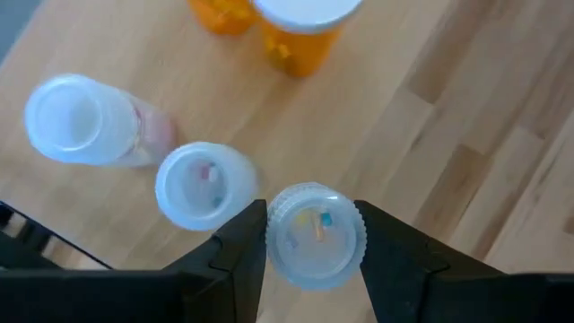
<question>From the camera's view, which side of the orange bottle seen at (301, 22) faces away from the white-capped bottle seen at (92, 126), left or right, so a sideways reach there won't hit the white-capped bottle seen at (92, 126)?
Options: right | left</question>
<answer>right</answer>
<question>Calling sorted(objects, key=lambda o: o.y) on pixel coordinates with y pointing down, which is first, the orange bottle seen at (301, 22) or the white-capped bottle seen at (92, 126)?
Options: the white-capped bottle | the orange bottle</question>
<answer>the orange bottle</answer>
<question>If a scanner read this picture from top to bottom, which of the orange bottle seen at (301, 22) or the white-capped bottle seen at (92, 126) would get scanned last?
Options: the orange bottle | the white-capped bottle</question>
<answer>the white-capped bottle</answer>
